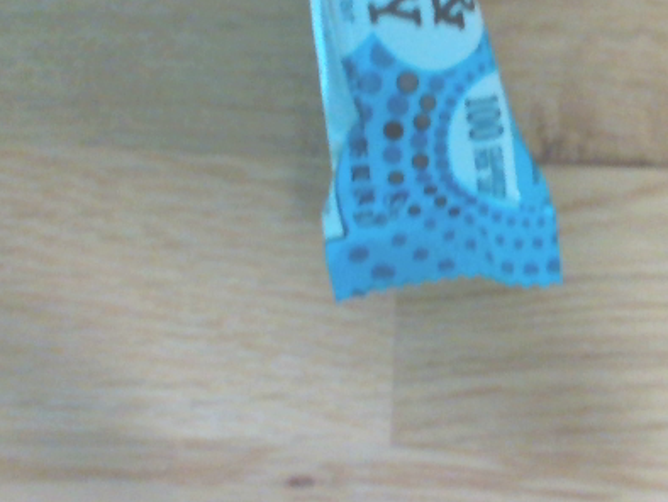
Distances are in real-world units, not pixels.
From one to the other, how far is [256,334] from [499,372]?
4.6cm

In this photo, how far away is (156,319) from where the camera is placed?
0.641ft

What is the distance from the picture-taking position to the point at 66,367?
19.4 cm

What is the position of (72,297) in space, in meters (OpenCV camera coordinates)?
(-0.050, 0.009, 0.195)

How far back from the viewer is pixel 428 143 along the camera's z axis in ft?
0.59

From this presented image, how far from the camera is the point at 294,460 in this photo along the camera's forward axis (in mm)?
194

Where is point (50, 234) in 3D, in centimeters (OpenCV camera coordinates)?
(-5.4, -0.3, 19.6)

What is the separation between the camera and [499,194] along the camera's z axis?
18.2cm

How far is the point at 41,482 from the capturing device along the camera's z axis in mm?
193

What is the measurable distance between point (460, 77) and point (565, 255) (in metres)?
0.04

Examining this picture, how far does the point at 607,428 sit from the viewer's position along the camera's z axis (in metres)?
0.20

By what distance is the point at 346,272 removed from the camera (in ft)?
0.59

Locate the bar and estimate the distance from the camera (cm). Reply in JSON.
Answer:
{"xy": [414, 92], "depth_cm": 17.8}

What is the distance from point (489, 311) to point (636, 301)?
0.092 ft

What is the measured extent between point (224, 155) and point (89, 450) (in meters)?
0.06
